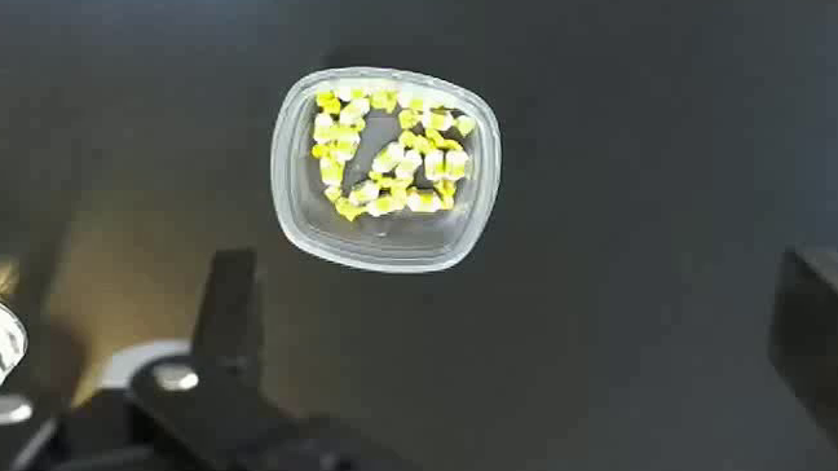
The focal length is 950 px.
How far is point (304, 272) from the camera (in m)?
0.85
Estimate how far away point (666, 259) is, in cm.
79.8
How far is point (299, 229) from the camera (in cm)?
77.2
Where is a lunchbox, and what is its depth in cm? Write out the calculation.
Position in the image: (383, 236)
Opposite edges: (270, 160), (499, 181)
Size in the image = √((499 − 270)² + (181 − 160)²) = 230 px
True size ≈ 17.8 cm
Depth = focal length × true size ÷ size in the image = 950 × 17.8 ÷ 230 = 73.5 cm
